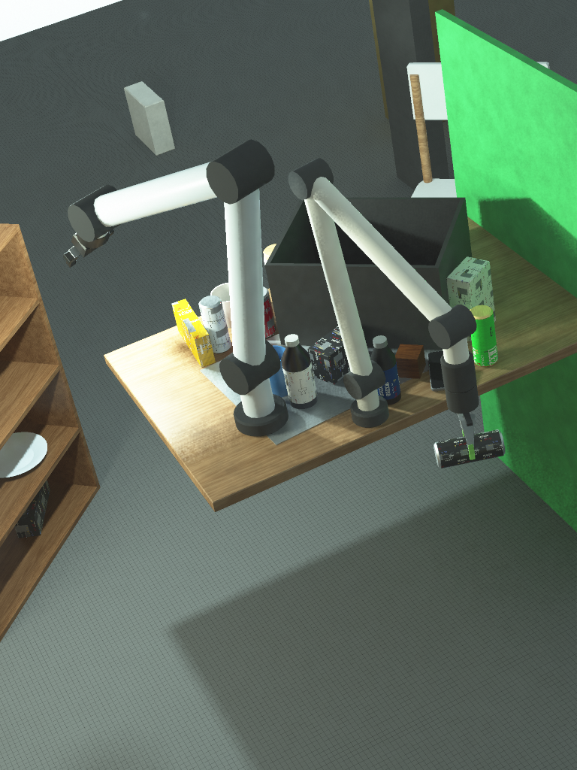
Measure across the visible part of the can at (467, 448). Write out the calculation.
True size ≈ 13.5 cm
Endpoints: (436, 455), (503, 441)
Size in pixels = √((503 − 436)² + (455 − 441)²) = 68 px
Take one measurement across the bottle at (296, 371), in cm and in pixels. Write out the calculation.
True size ≈ 6.0 cm
Endpoints: (284, 374), (311, 368)
Size in pixels = √((311 − 284)² + (374 − 368)²) = 28 px
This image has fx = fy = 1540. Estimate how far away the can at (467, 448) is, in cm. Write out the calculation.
Depth = focal length × true size ÷ size in pixels = 1540 × 13.5 ÷ 68 = 305.7 cm
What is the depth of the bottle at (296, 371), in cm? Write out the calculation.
Depth = focal length × true size ÷ size in pixels = 1540 × 6.0 ÷ 28 = 330.0 cm
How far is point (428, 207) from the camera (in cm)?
359.7
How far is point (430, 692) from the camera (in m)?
3.704
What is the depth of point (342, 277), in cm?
312.3
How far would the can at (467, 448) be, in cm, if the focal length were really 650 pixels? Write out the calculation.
Depth = focal length × true size ÷ size in pixels = 650 × 13.5 ÷ 68 = 129.0 cm
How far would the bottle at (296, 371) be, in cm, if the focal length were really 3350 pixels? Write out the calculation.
Depth = focal length × true size ÷ size in pixels = 3350 × 6.0 ÷ 28 = 717.9 cm
